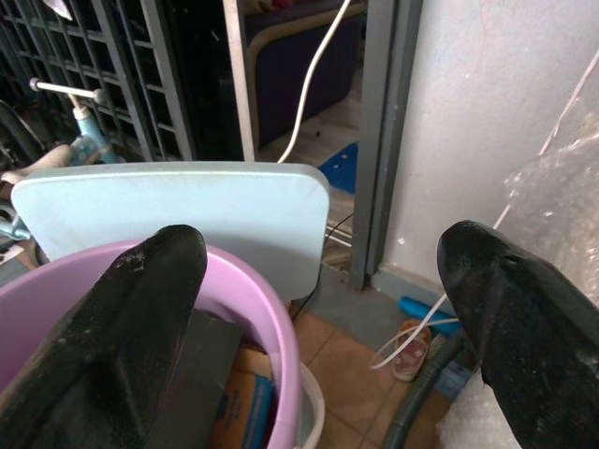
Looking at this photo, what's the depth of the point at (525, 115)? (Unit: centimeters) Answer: It's roughly 67.3 centimeters from the lens.
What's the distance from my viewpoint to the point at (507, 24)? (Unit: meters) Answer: I'd say 0.617 meters.
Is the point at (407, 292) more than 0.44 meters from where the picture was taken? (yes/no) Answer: yes
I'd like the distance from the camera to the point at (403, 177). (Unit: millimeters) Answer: Close to 893 millimeters.
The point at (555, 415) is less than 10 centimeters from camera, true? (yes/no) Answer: yes
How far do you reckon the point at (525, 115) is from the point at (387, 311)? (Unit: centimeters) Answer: Roughly 58.8 centimeters in a straight line.
